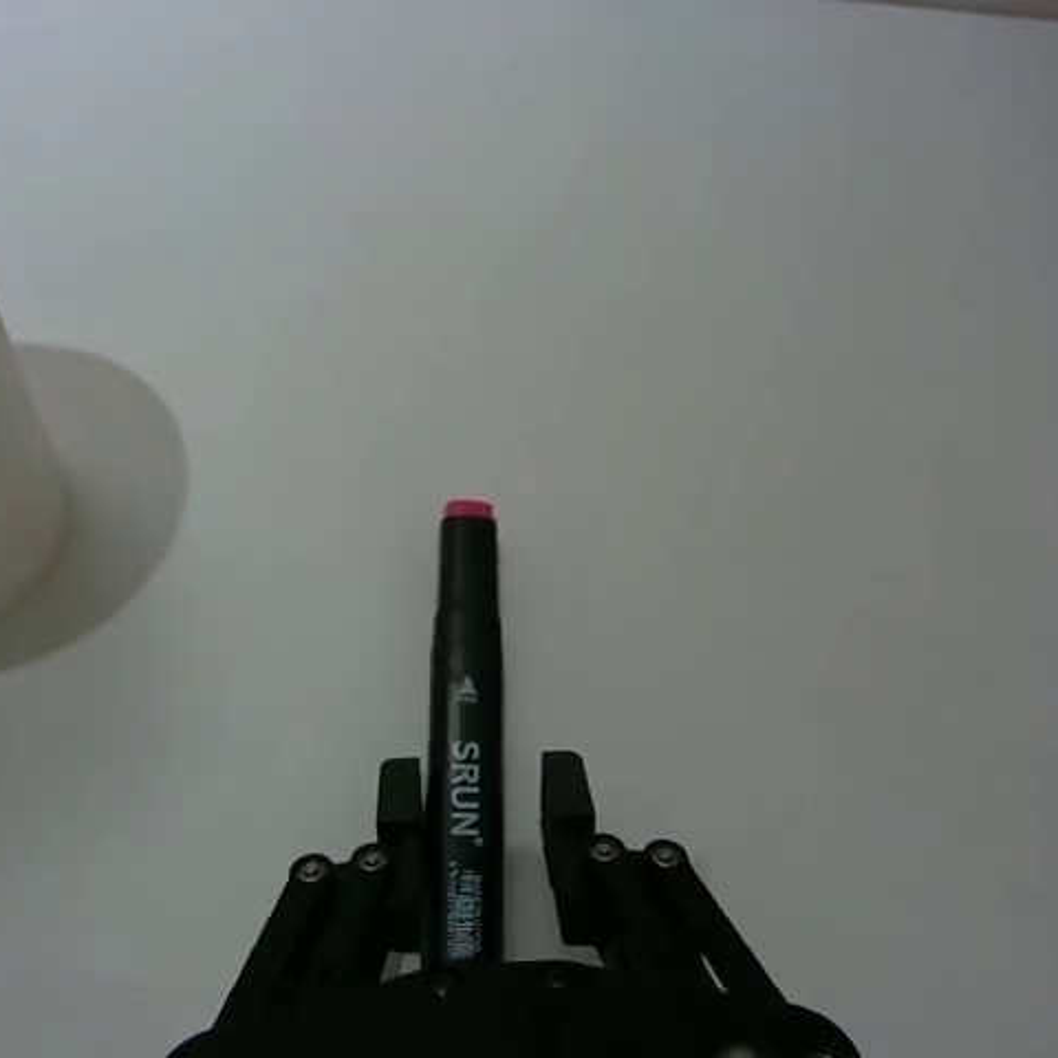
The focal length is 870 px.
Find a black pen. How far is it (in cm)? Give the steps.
Location: (466, 664)
Endpoints: (428, 737), (501, 737)
Apparent size = 501 - 428 = 73 px
Real size: about 1.4 cm
Distance = focal length * real size / apparent size = 870 * 1.4 / 73 = 16.7 cm
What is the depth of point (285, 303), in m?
0.265
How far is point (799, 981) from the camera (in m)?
0.192
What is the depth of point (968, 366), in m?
0.271
